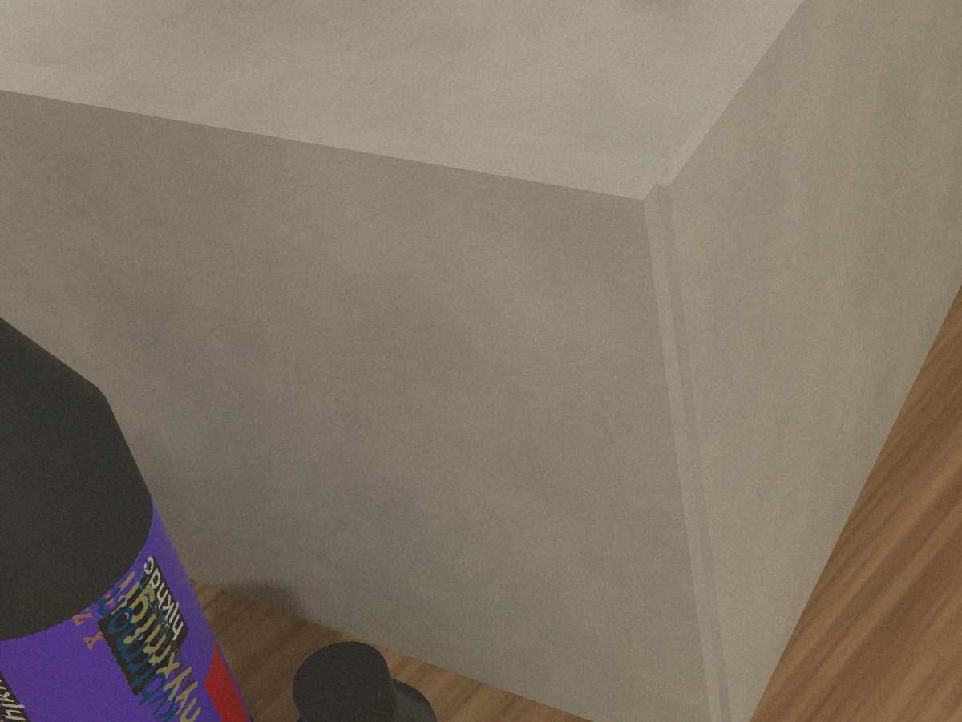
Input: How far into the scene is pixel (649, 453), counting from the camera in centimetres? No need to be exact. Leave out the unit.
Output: 44
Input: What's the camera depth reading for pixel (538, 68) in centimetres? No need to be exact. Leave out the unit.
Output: 44
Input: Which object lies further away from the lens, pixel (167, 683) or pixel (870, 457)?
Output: pixel (870, 457)
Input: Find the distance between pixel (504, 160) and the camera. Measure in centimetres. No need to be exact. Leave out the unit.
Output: 40
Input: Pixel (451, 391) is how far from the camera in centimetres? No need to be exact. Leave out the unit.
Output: 47
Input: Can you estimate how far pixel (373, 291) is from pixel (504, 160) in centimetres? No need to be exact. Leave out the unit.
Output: 7
